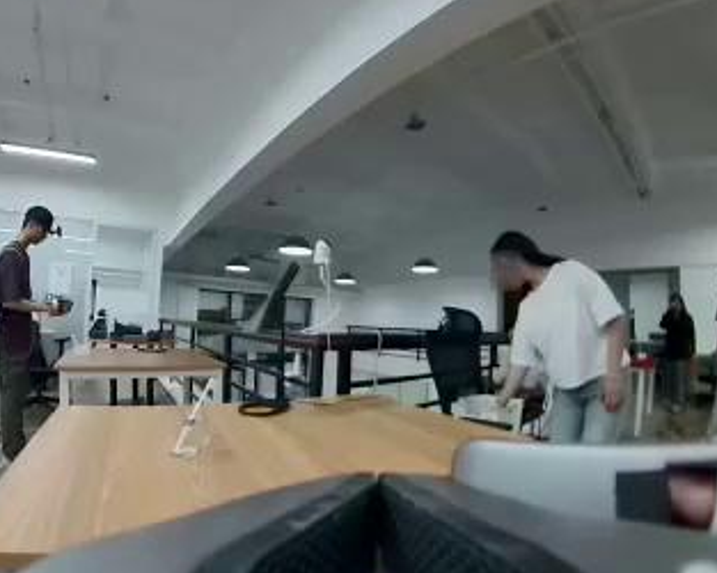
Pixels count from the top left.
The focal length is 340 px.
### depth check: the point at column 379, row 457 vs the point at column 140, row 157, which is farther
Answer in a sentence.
It would be the point at column 140, row 157.

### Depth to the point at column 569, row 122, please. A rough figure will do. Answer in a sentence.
I'd say 3.3 m.

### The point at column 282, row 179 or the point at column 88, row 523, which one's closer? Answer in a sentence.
The point at column 88, row 523 is in front.

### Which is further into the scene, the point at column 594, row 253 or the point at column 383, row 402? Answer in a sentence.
The point at column 594, row 253 is the farther one.

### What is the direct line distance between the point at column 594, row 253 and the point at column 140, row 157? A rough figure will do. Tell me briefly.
Approximately 7.4 m.

